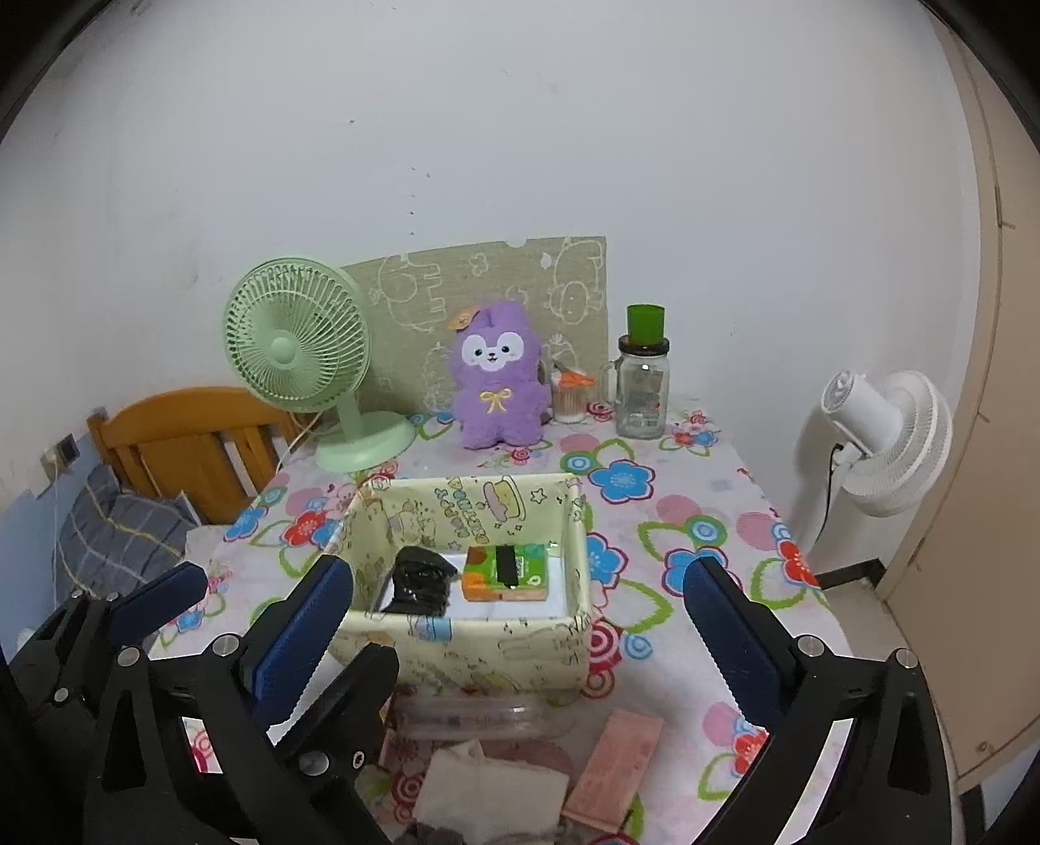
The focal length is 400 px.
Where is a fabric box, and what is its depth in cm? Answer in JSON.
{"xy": [446, 515], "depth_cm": 35.7}
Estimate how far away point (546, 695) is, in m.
0.256
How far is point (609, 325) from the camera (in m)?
0.626
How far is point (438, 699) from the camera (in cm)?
23.7
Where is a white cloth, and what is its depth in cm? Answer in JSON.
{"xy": [504, 787], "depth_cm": 17.9}
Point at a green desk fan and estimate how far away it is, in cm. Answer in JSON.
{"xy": [298, 341], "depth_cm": 41.6}
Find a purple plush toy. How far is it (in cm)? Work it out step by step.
Location: (500, 397)
Endpoints: (454, 377), (537, 371)
Apparent size = sqrt((537 - 454)**2 + (377 - 371)**2) = 83 px
Physical size ~ 12.0 cm
Distance = focal length * physical size / apparent size = 400 * 12.0 / 83 = 57.8 cm
